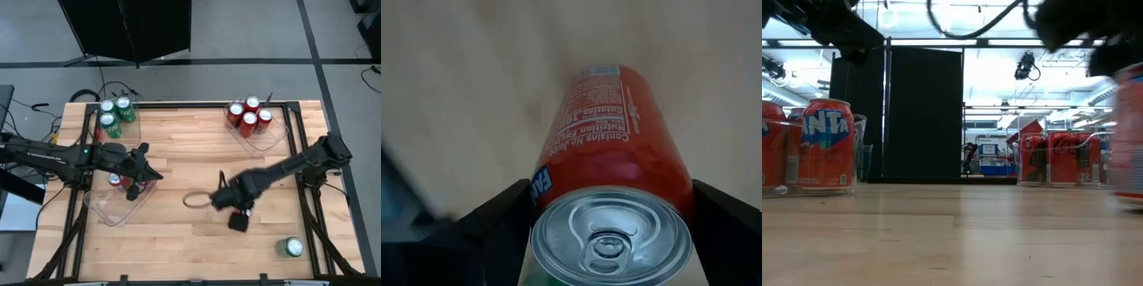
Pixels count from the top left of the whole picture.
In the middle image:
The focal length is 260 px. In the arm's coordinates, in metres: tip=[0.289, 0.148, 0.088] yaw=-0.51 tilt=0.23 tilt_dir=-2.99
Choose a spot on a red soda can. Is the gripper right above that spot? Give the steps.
Red soda can: at (612, 178)
Spot straight below the gripper: (606, 189)
Error right in the picture ≈ 0.004 m
Error up in the picture ≈ 0.026 m
Picture right, in the arm's axes = (cos(yaw), sin(yaw)) = (cos(-0.51), sin(-0.51)) = (0.873, -0.488)
Picture up, in the arm's axes = (-sin(yaw), cos(yaw)) = (0.488, 0.873)
Move = error right · picture right + error up · picture up = 0.004 · (0.873, -0.488) + 0.026 · (0.488, 0.873) = (0.016, 0.021) m
Target = tip + move = (0.289, 0.148) + (0.016, 0.021) = (0.305, 0.169) m
Distance to move = √(0.016² + 0.021²) = 0.026 m
Lined up (within 0.02 m)? 0.026 ≥ 0.02, so no
